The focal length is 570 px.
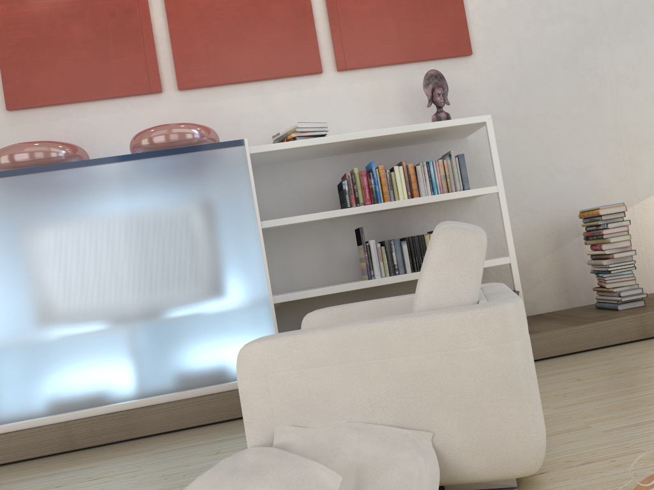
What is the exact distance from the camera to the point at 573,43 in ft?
14.0

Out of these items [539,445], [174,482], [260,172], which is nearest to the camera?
[539,445]

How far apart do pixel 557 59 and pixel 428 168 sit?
1.51 metres

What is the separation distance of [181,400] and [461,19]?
323 cm

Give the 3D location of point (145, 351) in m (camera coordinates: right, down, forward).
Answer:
(-1.00, 0.59, 3.12)

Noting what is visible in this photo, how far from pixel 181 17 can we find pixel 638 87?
3.41 meters

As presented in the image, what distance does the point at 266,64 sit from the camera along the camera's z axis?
3.93 metres

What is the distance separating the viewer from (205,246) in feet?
10.5

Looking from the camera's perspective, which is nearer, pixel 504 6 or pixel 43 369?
pixel 43 369

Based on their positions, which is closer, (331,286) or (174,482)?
(174,482)

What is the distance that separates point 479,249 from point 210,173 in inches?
73.9

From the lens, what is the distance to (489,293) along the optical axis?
79.0 inches

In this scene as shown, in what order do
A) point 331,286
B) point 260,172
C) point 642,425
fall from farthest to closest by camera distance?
point 260,172
point 331,286
point 642,425

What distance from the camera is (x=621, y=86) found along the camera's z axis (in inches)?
169

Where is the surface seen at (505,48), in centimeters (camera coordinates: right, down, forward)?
(132, -146, 419)

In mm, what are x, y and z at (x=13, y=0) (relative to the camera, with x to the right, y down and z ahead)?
(-2076, -1616, 3746)

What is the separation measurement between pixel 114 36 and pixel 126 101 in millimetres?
439

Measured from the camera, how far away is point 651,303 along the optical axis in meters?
3.78

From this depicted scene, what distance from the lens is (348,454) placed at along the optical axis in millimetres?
1654

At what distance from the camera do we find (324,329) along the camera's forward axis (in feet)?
5.79

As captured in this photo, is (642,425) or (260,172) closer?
(642,425)

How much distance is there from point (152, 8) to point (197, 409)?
2.70 meters

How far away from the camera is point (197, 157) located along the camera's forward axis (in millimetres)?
3205
